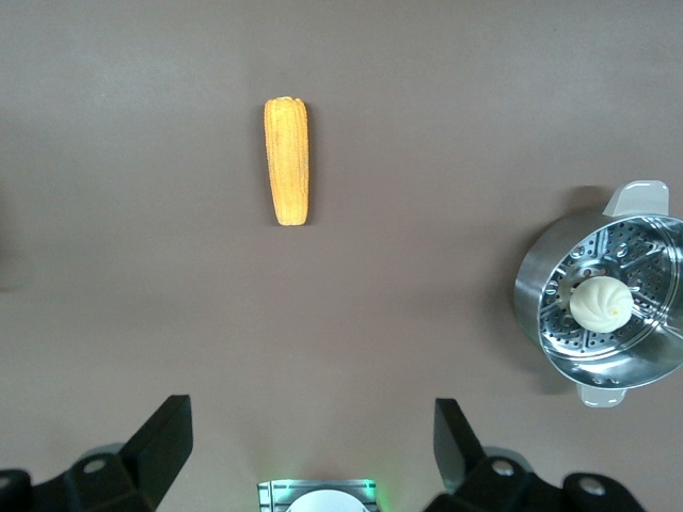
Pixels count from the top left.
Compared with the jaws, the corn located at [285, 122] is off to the left.
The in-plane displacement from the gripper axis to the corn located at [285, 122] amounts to 0.054 m to the left and 0.180 m up.
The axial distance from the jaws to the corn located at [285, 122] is 0.340 m.
